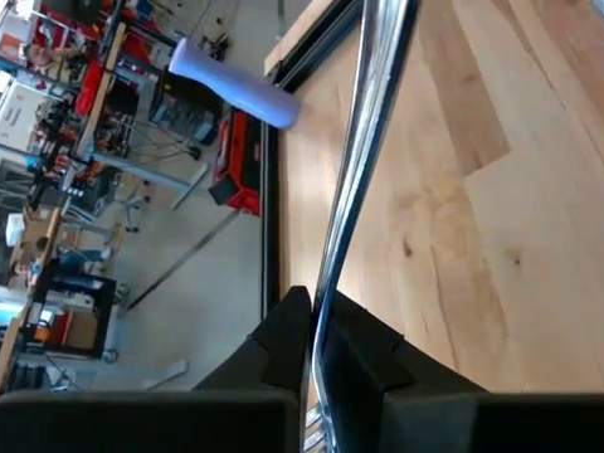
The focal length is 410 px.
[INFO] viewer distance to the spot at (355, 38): 58.7 centimetres
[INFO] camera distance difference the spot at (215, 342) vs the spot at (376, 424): 233.9 centimetres
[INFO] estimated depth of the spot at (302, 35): 70.2 centimetres
